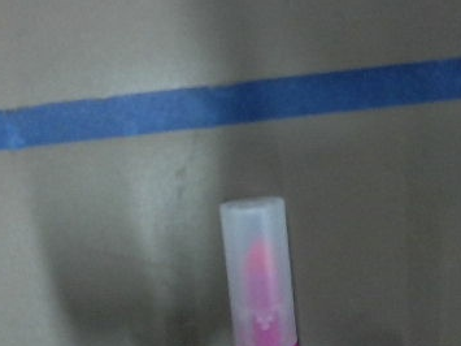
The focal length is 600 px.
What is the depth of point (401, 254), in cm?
15.4
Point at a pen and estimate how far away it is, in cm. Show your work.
Location: (255, 241)
Endpoints: (235, 342), (296, 335)
Apparent size = sqrt((296 - 235)**2 + (342 - 335)**2) = 61 px
Actual size ~ 1.5 cm
Depth = focal length * actual size / apparent size = 600 * 1.5 / 61 = 14.8 cm
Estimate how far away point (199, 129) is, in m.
0.149
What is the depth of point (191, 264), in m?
0.153
